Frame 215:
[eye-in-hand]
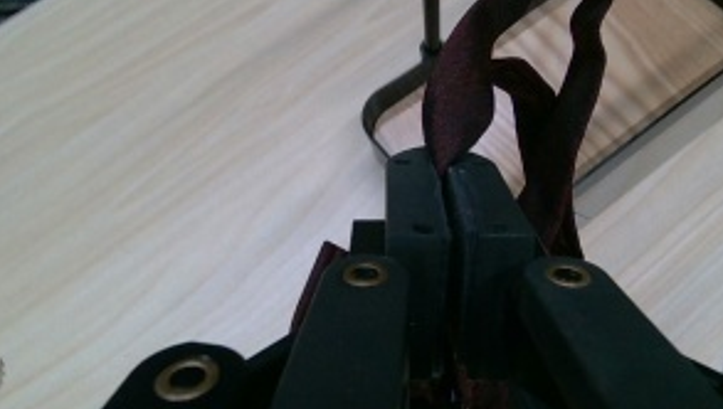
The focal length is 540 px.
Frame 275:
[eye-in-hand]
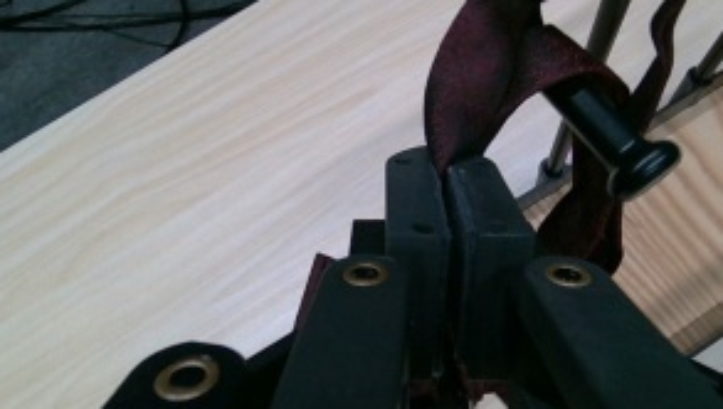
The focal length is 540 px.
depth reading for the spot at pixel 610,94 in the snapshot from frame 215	27.0cm.
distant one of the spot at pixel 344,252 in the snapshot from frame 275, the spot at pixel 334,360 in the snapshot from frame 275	The spot at pixel 344,252 in the snapshot from frame 275.
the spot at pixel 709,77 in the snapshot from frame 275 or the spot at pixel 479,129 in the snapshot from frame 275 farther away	The spot at pixel 709,77 in the snapshot from frame 275.
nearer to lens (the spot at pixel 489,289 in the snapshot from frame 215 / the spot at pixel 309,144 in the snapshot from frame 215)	The spot at pixel 489,289 in the snapshot from frame 215.
